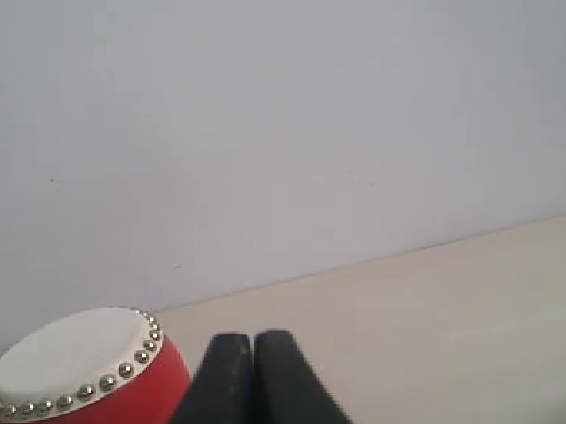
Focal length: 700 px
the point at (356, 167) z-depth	67.9 centimeters
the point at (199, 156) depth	66.4 centimeters
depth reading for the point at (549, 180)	69.7 centimeters
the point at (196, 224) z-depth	69.1 centimeters
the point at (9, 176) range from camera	66.0 centimeters
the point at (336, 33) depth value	62.7 centimeters
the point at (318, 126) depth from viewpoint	66.0 centimeters
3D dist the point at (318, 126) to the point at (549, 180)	23.1 centimeters
